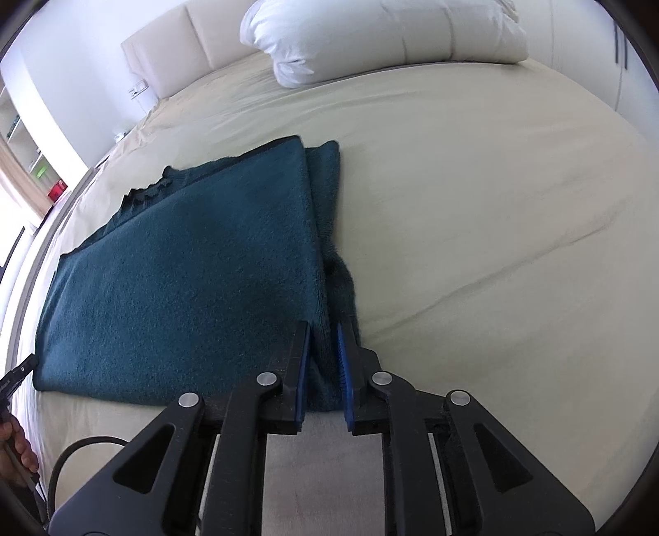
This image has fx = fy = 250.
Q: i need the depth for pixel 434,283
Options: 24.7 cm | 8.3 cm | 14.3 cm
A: 14.3 cm
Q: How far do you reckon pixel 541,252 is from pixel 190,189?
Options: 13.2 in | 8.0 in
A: 13.2 in
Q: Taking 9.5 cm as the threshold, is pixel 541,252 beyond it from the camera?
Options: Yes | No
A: Yes
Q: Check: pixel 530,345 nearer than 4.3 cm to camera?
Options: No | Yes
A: No
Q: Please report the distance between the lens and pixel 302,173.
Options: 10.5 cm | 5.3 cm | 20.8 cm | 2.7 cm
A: 20.8 cm
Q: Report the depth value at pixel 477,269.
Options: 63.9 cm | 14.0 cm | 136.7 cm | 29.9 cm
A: 14.0 cm
